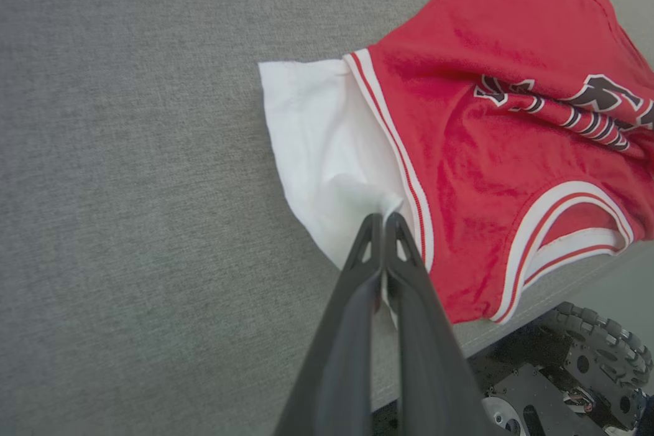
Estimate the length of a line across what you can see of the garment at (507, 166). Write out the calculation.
Real size ≈ 21.5 cm
Opposite edges: (421, 10), (562, 265)
Size in pixels = √((562 − 421)² + (265 − 10)²) = 291 px
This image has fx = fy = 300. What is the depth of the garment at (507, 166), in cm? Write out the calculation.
Depth = focal length × real size / size in pixels = 300 × 21.5 / 291 = 22.2 cm
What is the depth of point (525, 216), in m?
0.21
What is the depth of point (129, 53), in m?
0.14
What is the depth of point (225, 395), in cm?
14.0
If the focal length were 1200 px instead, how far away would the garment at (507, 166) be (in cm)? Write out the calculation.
Depth = focal length × real size / size in pixels = 1200 × 21.5 / 291 = 88.7 cm
